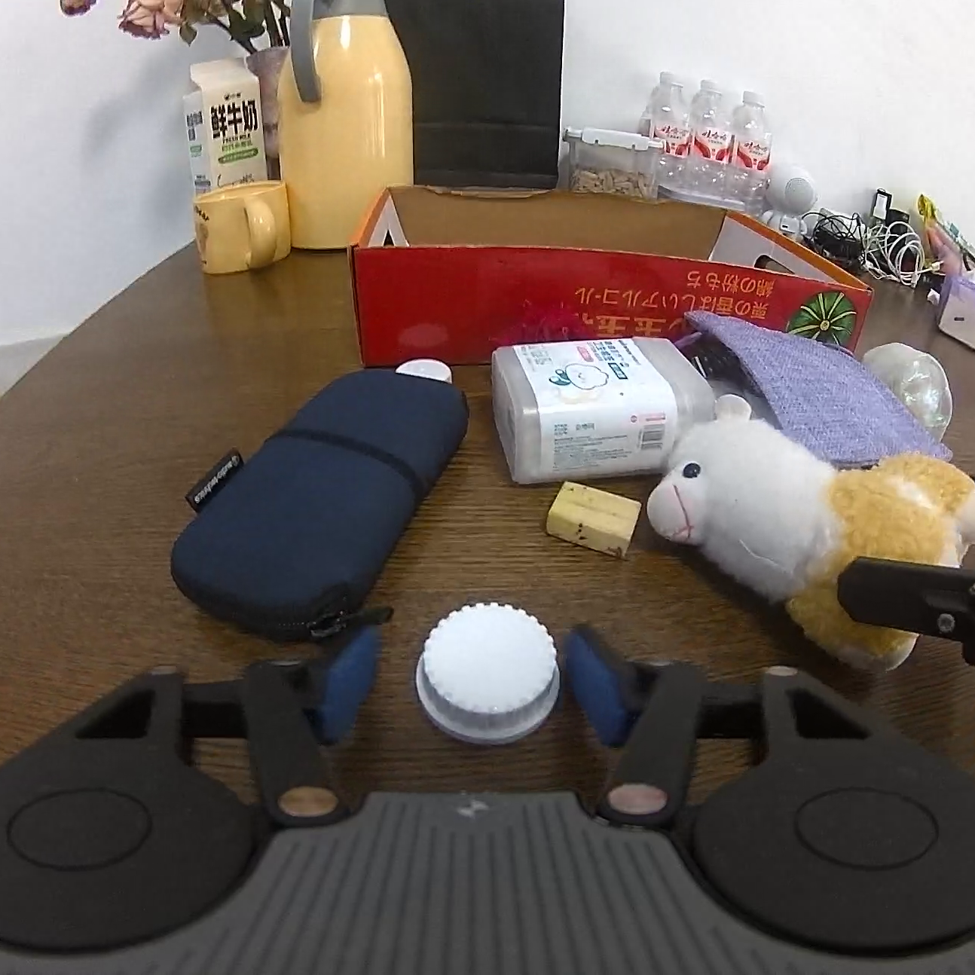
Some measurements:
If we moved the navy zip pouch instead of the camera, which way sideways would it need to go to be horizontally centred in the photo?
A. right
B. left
A.
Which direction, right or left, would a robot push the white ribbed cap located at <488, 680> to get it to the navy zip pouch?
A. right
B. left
B.
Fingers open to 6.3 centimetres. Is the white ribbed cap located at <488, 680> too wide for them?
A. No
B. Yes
A.
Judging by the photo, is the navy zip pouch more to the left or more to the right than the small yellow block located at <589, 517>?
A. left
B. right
A.
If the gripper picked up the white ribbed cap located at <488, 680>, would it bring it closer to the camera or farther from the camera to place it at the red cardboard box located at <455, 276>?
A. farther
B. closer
A.
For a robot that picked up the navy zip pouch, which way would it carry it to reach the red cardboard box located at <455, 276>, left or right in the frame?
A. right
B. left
A.
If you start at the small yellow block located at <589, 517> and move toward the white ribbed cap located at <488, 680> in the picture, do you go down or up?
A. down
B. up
A.
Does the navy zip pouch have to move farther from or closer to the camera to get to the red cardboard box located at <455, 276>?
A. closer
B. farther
B.
